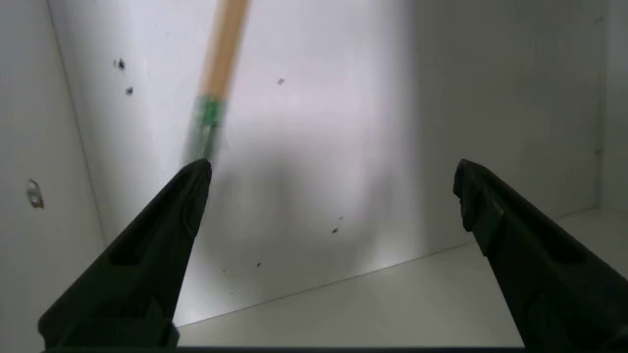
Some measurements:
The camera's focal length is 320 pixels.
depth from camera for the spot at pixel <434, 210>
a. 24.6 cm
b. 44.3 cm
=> a.
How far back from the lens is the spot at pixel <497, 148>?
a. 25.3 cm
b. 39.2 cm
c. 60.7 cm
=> a.
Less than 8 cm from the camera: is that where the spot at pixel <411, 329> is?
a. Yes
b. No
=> b.
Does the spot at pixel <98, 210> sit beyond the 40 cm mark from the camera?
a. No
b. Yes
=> a.
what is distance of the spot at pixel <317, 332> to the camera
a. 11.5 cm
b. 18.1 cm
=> b.
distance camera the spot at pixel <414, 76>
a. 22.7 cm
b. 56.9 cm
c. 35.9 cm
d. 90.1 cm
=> a.
